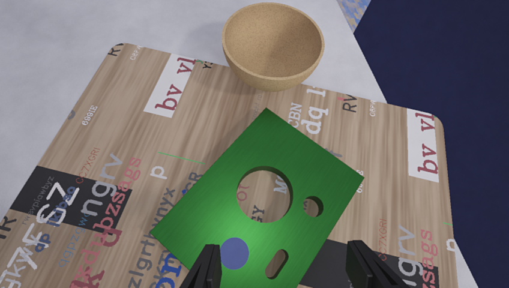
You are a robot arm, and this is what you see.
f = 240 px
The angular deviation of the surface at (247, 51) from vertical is 45 deg.
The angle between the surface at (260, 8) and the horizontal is 87 deg.
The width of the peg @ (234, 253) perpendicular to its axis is 2.0 cm.
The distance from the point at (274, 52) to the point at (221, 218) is 21.2 cm.
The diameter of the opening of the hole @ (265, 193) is 5.4 cm.
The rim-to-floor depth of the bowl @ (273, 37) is 5.1 cm.
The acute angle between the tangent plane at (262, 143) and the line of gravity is 90 deg.
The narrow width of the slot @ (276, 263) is 1.1 cm.
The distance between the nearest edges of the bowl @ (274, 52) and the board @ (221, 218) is 1.7 cm.
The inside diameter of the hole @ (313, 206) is 2.0 cm.
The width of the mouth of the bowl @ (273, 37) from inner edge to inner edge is 10.2 cm.
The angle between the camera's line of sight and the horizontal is 66 deg.
